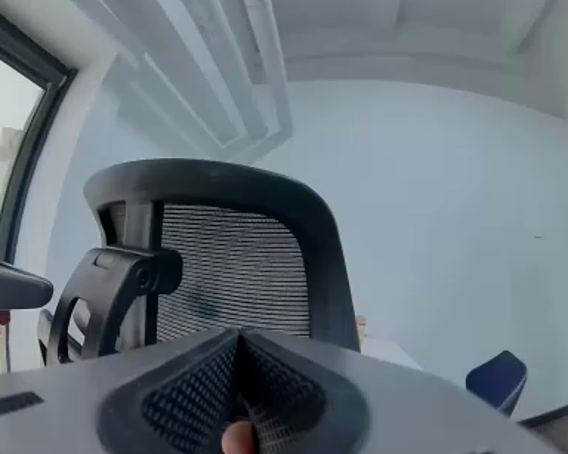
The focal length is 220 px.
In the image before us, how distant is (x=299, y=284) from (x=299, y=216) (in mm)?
51

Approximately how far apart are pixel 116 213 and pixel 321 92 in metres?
1.768

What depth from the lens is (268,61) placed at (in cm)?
78.7

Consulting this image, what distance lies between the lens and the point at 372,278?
1.259 meters

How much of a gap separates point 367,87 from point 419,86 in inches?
17.03

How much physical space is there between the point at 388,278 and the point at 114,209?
1358mm

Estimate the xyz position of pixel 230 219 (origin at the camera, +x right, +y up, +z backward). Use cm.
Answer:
(-3.9, 0.5, -15.9)

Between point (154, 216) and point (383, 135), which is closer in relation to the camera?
point (154, 216)

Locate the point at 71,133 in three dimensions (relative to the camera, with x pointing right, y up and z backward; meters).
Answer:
(-0.658, 0.300, -0.480)

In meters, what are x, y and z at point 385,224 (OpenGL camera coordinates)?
(0.607, 0.016, -1.314)

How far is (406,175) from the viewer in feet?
4.469

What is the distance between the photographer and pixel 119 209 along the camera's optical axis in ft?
0.533

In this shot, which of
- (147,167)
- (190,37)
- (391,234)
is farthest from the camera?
(391,234)

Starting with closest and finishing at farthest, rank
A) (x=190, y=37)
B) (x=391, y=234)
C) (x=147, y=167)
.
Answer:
(x=147, y=167) → (x=190, y=37) → (x=391, y=234)

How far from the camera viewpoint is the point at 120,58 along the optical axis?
0.547 metres

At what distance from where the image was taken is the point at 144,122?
0.790 meters

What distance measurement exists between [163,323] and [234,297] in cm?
7.3

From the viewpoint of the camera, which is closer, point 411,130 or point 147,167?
point 147,167

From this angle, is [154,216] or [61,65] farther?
[61,65]

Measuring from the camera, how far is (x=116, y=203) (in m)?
0.156

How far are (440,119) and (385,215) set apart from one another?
89.7 centimetres

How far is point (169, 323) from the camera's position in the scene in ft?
0.558

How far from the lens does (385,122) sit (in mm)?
1454
